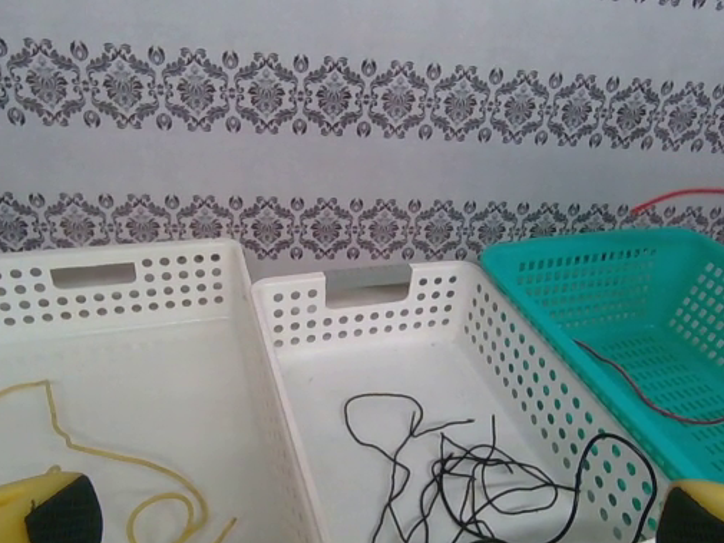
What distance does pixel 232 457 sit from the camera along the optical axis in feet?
1.337

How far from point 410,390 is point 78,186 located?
1.165ft

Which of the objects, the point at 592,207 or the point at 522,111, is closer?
the point at 522,111

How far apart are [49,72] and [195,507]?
0.368 meters

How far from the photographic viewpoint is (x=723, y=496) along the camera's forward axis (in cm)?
7.9

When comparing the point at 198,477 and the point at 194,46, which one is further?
the point at 194,46

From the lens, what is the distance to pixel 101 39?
0.467 meters

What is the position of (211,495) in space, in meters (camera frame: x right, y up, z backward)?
(-0.103, -0.153, -0.380)

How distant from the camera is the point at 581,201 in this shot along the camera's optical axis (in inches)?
23.96

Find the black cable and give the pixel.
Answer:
[455, 489]

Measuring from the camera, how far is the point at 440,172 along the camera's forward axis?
568 mm

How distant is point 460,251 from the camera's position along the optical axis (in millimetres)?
620

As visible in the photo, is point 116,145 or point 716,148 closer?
point 116,145

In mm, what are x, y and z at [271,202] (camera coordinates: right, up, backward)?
(-88, 67, -560)

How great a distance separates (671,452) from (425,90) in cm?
36.3

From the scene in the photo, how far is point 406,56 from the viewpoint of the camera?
0.507 metres

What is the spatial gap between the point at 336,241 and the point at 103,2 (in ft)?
0.943

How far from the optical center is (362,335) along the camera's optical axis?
1.696ft
